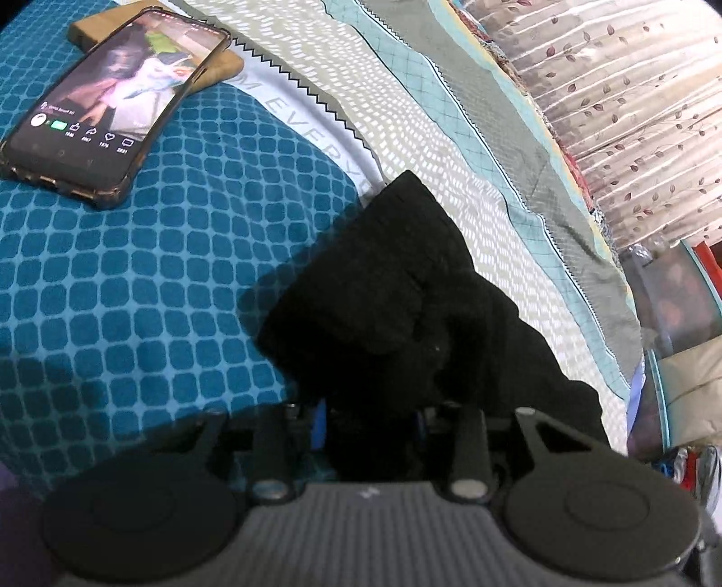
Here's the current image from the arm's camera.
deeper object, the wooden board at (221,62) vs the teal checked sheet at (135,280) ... The wooden board.
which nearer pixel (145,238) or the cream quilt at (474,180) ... Pixel (145,238).
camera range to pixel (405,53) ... 15.8 inches.
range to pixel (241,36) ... 7.3 inches.
